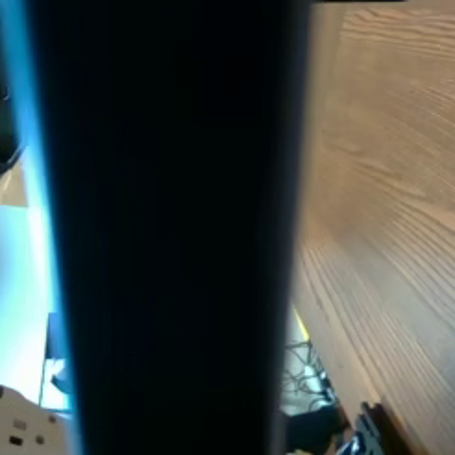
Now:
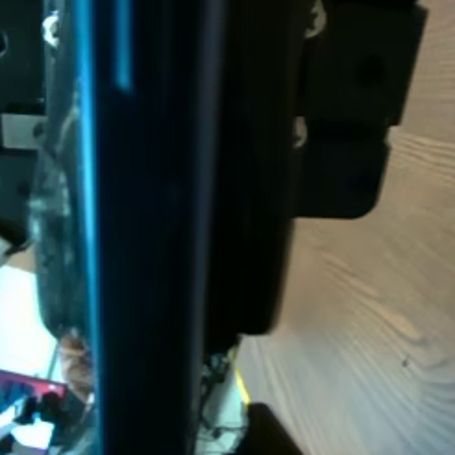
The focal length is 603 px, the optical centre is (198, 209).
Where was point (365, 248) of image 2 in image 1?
[406, 146]
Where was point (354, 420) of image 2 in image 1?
[409, 326]
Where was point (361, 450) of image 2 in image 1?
[419, 356]
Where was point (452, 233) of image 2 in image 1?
out of view
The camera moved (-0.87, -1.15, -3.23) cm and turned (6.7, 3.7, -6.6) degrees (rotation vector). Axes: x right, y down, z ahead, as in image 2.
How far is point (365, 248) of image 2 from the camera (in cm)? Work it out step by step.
Same point in image 1: (406, 146)
Lens distortion: small
With the camera's turn undone = (406, 146) rotated by (-6.7, -3.7, 6.6) degrees = (364, 239)
Shift in y = 239 − 248 = -9 px, too small to triangulate
Depth by eye ≈ 64.3 cm
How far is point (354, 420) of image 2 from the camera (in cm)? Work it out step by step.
Same point in image 1: (409, 326)
Lens distortion: small
With the camera's turn undone = (409, 326) rotated by (-6.7, -3.7, 6.6) degrees = (353, 420)
Shift in x = 353 − 354 = -1 px, too small to triangulate
Depth by eye ≈ 56.4 cm
